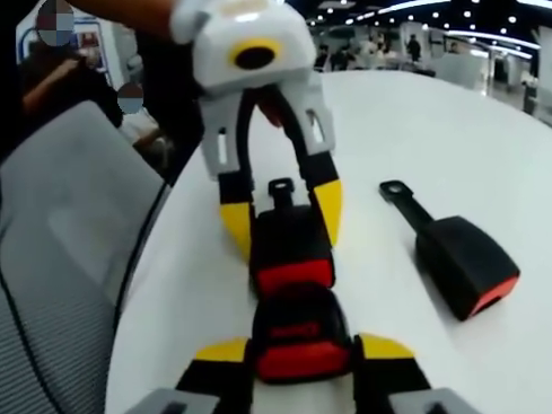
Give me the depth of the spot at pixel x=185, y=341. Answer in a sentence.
Its depth is about 0.132m.
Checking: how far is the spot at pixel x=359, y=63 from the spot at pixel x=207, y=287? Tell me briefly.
Best guess: 5.627m.
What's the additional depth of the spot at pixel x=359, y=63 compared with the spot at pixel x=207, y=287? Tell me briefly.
Around 4.195m deeper.
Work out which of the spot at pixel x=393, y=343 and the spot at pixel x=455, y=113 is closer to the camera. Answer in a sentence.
The closer one is the spot at pixel x=393, y=343.
